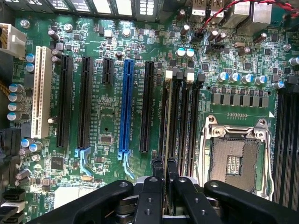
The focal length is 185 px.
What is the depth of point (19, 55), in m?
0.174
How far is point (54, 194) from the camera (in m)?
0.186
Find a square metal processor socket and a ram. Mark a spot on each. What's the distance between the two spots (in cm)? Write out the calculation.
Square metal processor socket: pixel (236, 158), depth ≈ 19.2 cm
Ram: pixel (167, 117), depth ≈ 18.8 cm
Difference across the image ≈ 8.5 cm
Depth difference = 19.2 - 18.8 = 0.4 cm
Straight-line distance = sqrt(difference across the image^2 + depth difference^2) = sqrt(8.5^2 + 0.4^2) = 8.5 cm
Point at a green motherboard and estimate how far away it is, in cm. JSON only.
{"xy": [105, 117], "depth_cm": 18.7}
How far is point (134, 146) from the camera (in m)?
0.189
